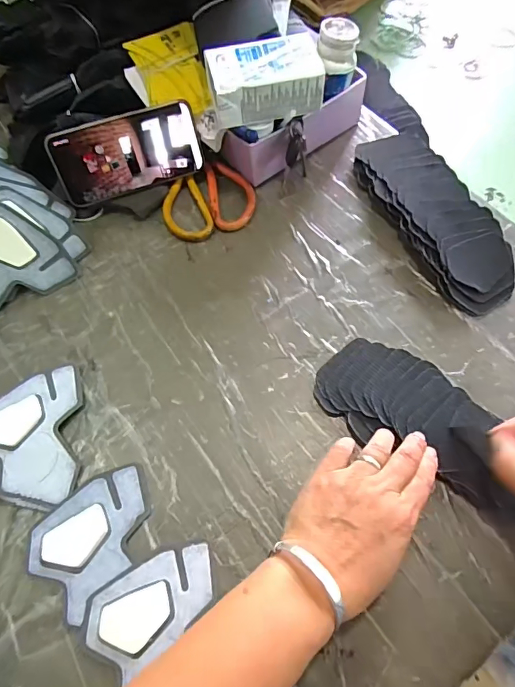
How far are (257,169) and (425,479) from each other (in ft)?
1.191

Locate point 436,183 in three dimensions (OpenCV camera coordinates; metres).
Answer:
(0.188, -0.168, 0.465)

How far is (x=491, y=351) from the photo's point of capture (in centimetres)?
41.5

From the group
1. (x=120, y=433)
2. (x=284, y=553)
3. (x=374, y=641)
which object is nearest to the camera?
(x=284, y=553)

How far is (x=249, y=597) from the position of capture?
263 millimetres

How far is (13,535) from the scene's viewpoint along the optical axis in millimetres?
370

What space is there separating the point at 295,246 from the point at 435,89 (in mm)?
359

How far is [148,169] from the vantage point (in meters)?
0.503

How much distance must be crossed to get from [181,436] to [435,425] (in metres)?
0.220

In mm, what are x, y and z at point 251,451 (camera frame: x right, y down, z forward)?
(-5, 95, 389)

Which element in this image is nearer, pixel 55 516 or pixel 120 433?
pixel 55 516

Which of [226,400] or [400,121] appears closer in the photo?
[226,400]

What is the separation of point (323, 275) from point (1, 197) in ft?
1.128

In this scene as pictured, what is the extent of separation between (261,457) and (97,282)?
0.259m

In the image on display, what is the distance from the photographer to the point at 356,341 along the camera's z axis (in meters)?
0.427

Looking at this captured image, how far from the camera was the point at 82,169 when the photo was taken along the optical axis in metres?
0.485

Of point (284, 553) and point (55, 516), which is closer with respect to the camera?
point (284, 553)

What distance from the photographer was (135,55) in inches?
20.75

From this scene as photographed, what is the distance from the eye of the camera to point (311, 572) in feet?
0.887

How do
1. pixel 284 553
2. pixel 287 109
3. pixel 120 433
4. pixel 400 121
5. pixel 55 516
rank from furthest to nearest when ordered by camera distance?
pixel 400 121, pixel 287 109, pixel 120 433, pixel 55 516, pixel 284 553

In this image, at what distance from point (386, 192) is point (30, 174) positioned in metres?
0.402

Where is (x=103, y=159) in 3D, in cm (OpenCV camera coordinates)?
(-16.7, -20.0, 48.4)

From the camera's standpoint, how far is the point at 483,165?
575 millimetres
